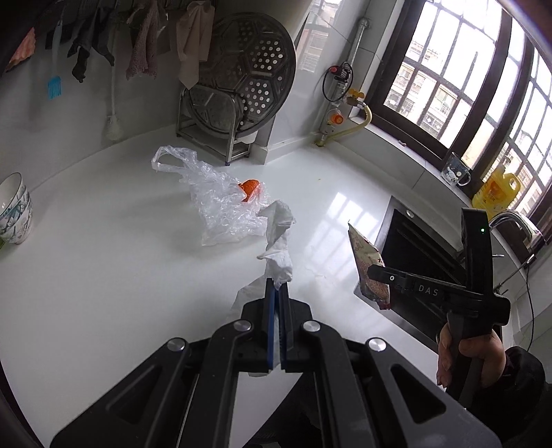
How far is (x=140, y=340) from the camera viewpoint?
0.634 ft

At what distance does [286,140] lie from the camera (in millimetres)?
560

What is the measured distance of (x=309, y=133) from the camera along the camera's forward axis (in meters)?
0.66

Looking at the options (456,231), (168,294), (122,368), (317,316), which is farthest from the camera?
(456,231)

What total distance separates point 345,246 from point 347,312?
0.14 metres

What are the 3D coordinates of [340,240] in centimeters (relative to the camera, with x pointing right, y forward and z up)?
(12.7, 40.5, -2.0)

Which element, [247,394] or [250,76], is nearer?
[247,394]

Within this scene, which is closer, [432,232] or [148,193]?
[148,193]

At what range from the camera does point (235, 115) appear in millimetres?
386

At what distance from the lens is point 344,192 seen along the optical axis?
0.53 m

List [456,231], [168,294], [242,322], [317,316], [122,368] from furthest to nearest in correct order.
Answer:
[456,231]
[317,316]
[168,294]
[122,368]
[242,322]

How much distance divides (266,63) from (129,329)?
491mm

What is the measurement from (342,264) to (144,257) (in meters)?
0.33

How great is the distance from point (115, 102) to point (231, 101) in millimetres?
277

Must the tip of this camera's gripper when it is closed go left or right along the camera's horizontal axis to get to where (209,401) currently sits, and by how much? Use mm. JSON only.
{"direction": "left", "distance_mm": 18}

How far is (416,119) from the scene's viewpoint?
2.154ft

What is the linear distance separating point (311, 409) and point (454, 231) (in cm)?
73.1

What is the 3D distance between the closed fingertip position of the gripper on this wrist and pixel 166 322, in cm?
18.3

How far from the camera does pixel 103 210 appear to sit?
293mm

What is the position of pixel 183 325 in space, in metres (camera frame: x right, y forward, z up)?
(-0.115, 0.226, -0.118)

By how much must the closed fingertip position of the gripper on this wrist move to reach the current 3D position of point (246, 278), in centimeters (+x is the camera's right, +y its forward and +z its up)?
(-4.2, 16.7, -3.4)

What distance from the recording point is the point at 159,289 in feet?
0.81

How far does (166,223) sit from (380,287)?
333 millimetres

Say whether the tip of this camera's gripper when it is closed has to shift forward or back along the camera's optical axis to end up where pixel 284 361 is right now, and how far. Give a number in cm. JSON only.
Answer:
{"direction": "back", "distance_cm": 6.2}

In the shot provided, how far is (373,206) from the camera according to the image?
1.744 feet

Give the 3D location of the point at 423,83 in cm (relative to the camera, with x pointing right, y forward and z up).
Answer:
(61.7, 55.3, 61.2)

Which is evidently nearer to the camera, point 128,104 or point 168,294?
point 168,294
